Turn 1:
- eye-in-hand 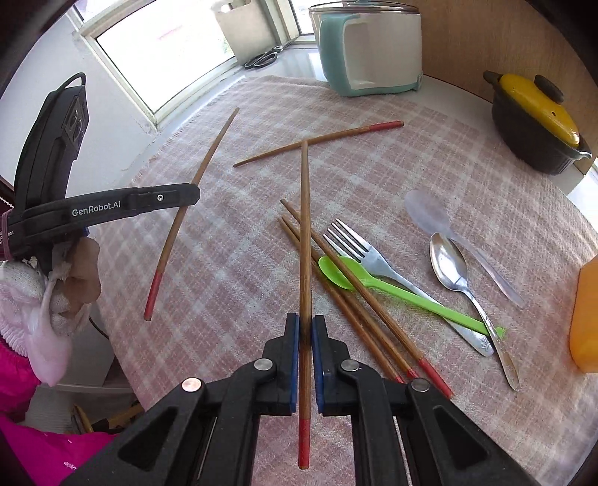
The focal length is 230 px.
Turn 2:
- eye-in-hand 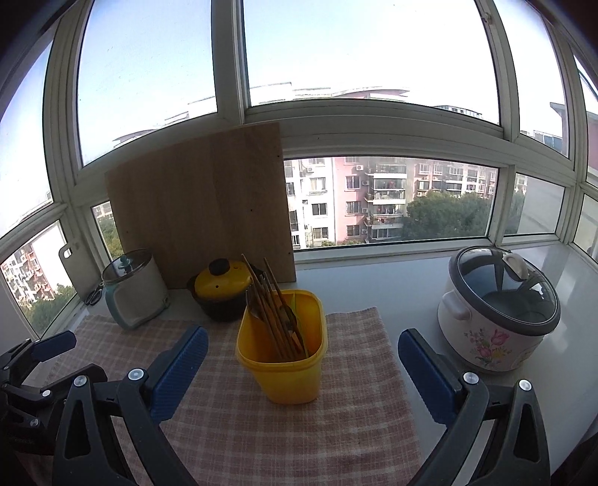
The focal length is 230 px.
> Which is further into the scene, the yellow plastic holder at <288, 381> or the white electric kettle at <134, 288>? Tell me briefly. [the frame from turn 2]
The white electric kettle, by depth.
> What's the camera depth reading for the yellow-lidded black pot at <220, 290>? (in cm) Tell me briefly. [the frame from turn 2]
About 46.7 cm.
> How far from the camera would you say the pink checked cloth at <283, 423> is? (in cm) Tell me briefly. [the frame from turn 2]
About 29.5 cm from the camera.
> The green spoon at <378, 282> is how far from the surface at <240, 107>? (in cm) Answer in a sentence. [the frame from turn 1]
The distance is about 36.9 cm.
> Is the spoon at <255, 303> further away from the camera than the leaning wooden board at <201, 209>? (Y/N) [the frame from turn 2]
N
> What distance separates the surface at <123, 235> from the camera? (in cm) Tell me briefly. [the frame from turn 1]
Somewhere near 28.8 cm.
